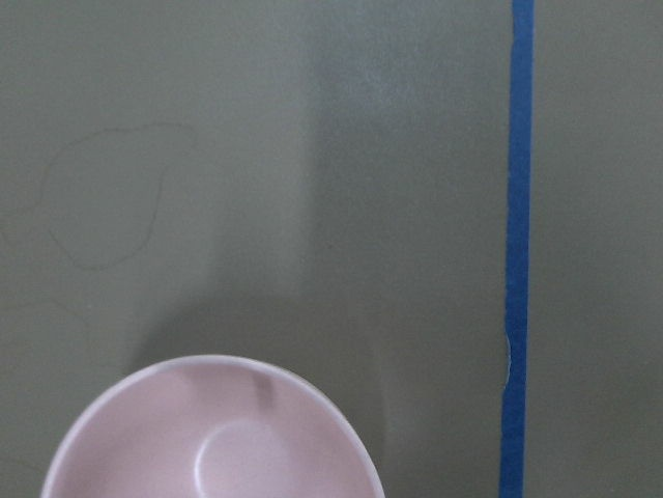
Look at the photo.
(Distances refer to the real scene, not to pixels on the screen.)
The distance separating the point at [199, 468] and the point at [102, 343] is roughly 7.1 centimeters.
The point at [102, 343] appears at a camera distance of 21.6 centimeters.
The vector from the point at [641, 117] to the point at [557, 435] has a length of 14.0 centimeters.
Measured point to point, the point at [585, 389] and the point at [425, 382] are 6.6 centimeters apart.
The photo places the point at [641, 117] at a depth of 20.6 centimeters.
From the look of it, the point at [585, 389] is 20.0 centimeters from the camera.
